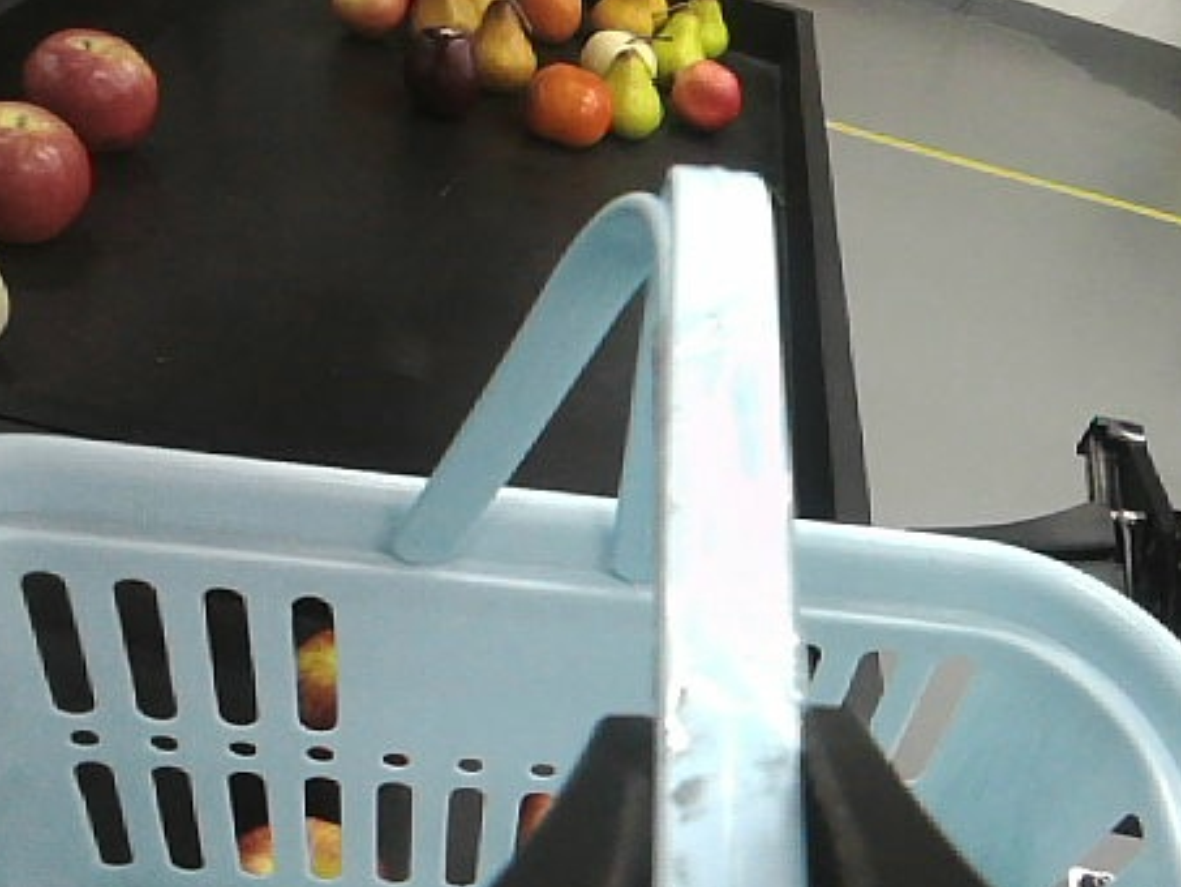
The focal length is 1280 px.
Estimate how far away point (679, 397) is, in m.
0.142
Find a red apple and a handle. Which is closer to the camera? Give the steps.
Red apple: at (14, 165), depth ≈ 85.1 cm
Handle: at (702, 515), depth ≈ 13.1 cm
Comparison: 13.1 < 85.1
Answer: handle
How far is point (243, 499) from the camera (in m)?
0.242
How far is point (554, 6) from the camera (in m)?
1.427
